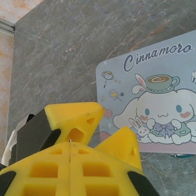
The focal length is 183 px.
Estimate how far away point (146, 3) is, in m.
0.327
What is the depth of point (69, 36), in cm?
46.2
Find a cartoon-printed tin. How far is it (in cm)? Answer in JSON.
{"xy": [163, 103], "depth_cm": 20.8}
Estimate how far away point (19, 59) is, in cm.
62.9
